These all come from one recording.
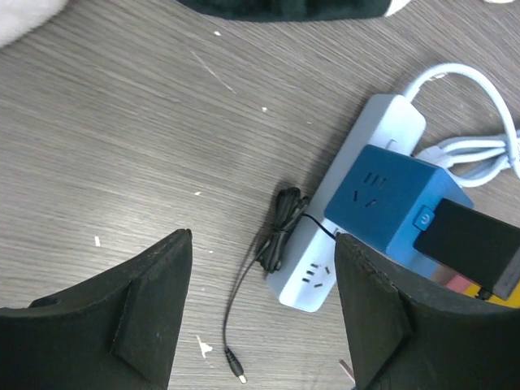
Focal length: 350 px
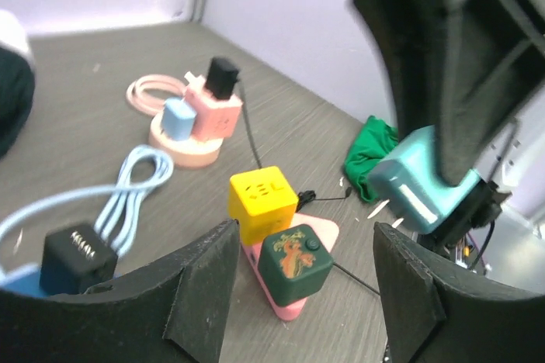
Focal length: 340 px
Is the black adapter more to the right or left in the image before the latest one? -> right
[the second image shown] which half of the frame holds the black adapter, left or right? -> left
